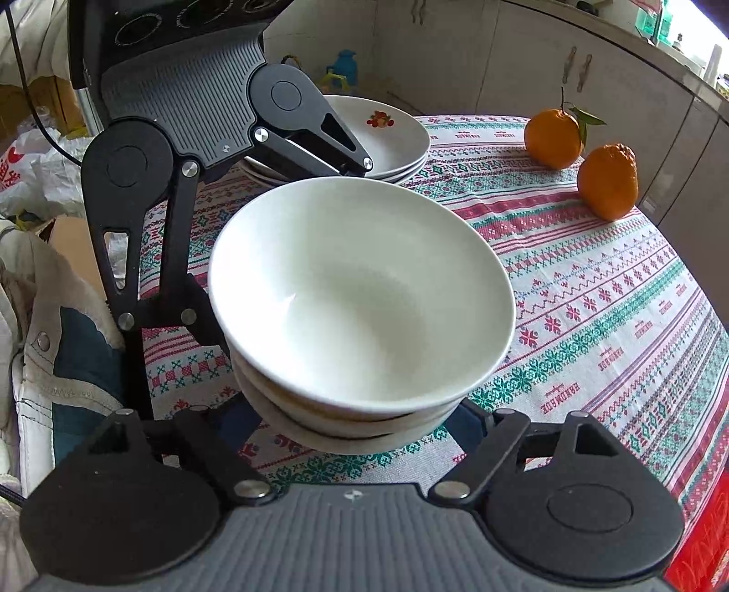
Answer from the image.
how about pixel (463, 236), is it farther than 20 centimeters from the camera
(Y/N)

N

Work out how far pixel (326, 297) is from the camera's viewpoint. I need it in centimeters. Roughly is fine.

15

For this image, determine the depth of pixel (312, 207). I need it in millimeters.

134

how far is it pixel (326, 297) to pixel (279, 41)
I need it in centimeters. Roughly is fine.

179

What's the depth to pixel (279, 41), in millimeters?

1264

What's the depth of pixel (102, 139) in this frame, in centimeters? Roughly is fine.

9

